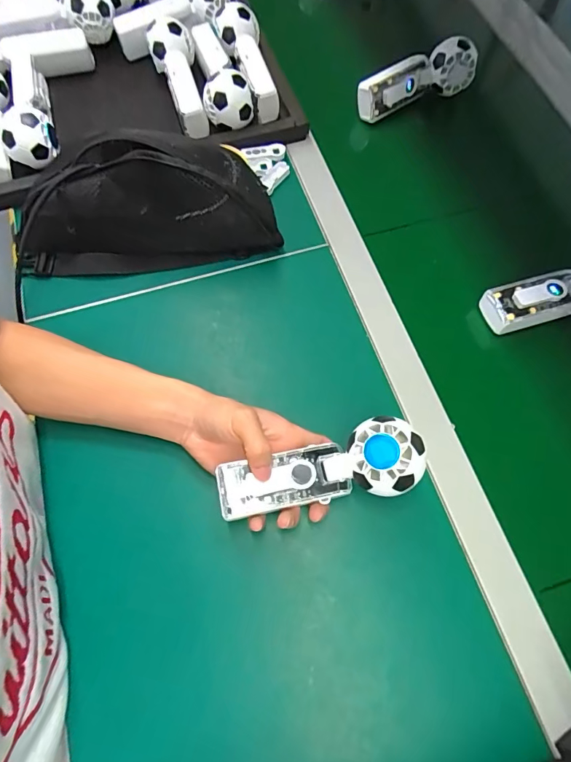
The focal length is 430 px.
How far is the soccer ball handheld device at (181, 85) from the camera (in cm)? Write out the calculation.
Opposite edges: (164, 17), (194, 138)
True size ≈ 15.8 cm
Size in pixels = sqrt((194 - 164)^2 + (138 - 17)^2) = 125 px
Depth = focal length * true size / size in pixels = 430 * 15.8 / 125 = 54.4 cm
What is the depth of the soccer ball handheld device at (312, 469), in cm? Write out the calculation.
Opposite edges: (217, 483), (425, 451)
True size ≈ 17.2 cm
Size in pixels = sqrt((425 - 217)^2 + (483 - 451)^2) = 210 px
Depth = focal length * true size / size in pixels = 430 * 17.2 / 210 = 35.2 cm
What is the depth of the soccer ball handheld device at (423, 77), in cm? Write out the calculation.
Opposite edges: (357, 111), (478, 54)
True size ≈ 17.7 cm
Size in pixels = sqrt((478 - 357)^2 + (111 - 54)^2) = 134 px
Depth = focal length * true size / size in pixels = 430 * 17.7 / 134 = 56.8 cm
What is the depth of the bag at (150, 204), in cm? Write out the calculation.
Opposite edges: (16, 238), (272, 205)
True size ≈ 27.4 cm
Size in pixels = sqrt((272 - 16)^2 + (238 - 205)^2) = 258 px
Depth = focal length * true size / size in pixels = 430 * 27.4 / 258 = 45.7 cm
